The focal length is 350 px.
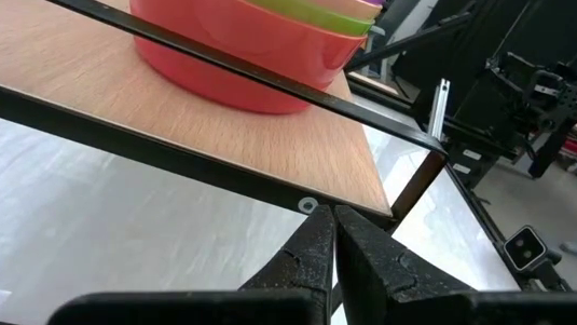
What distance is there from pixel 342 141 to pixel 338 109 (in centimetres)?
6.3

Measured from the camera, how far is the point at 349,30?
0.481 ft

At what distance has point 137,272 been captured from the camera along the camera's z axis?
24.7 cm

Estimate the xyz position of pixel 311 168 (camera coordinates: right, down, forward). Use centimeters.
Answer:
(1.0, 0.3, 14.6)

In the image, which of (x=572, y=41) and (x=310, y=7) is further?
(x=572, y=41)

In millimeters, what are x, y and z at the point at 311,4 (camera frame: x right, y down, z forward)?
(9, -60, 132)

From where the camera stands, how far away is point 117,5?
0.211m

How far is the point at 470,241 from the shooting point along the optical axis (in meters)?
0.468

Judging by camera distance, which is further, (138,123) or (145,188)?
(145,188)

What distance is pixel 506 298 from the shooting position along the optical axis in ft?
0.112

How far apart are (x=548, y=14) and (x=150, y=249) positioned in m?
3.716

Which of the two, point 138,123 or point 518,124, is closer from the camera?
point 138,123

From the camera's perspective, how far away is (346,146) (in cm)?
17.5

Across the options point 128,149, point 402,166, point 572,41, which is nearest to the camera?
point 128,149

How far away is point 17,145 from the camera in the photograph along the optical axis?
29.7cm

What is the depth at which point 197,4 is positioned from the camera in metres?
0.129

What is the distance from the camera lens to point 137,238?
0.887 feet

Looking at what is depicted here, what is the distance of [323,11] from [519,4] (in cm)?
381.0

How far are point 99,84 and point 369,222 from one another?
0.365 ft

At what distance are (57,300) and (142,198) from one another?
0.106 m

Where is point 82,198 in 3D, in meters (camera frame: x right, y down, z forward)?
(-0.163, 0.028, 0.280)

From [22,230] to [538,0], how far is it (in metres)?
3.745

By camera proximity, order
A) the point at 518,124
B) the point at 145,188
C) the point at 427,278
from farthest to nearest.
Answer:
the point at 518,124, the point at 145,188, the point at 427,278
